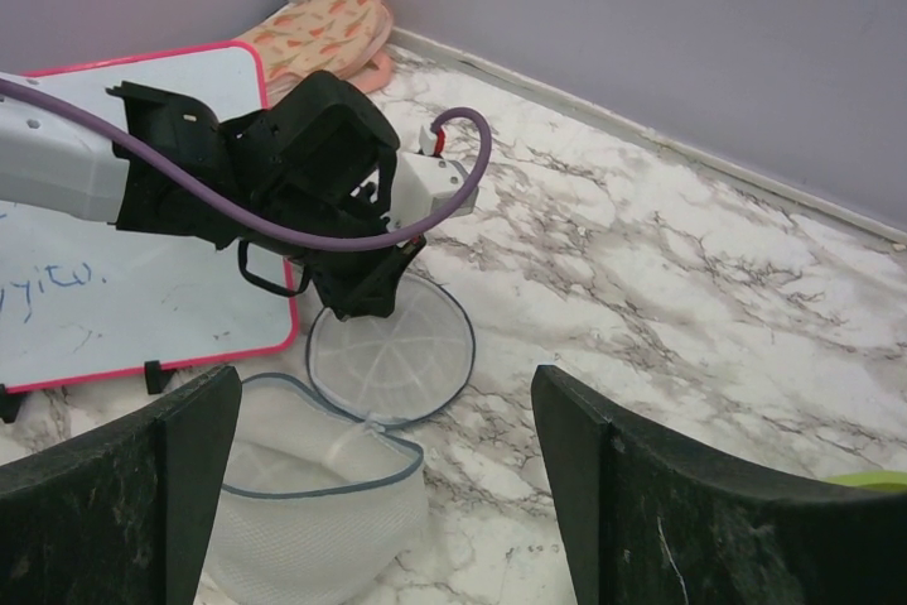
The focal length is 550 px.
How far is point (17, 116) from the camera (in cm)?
25.9
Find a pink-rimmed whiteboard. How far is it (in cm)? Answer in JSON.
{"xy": [30, 299], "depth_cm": 50.6}
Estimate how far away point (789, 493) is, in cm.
6.0
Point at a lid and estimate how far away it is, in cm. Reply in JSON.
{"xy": [390, 365], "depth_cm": 51.7}
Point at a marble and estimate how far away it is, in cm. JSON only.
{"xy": [743, 316], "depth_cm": 51.0}
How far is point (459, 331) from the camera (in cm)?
52.9
